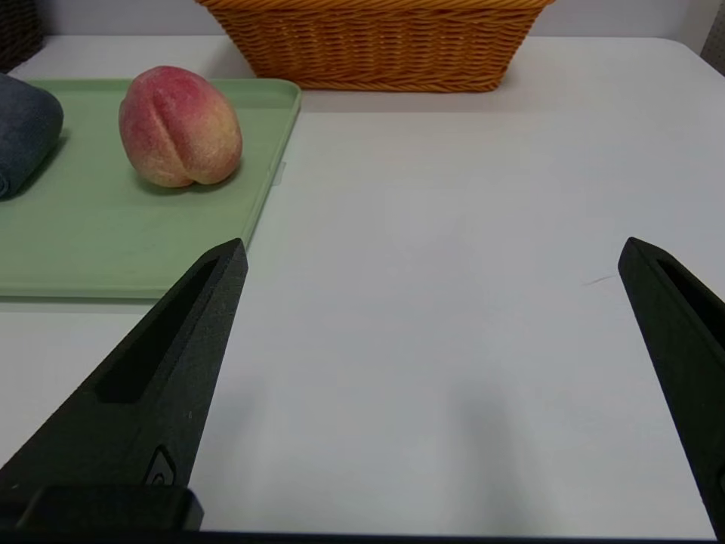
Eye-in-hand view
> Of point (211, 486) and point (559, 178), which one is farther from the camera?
That would be point (559, 178).
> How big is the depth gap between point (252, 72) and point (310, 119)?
Point (252, 72) is farther by 3.0 inches.
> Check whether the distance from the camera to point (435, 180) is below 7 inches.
no
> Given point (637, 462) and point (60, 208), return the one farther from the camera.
Point (60, 208), I'd say.
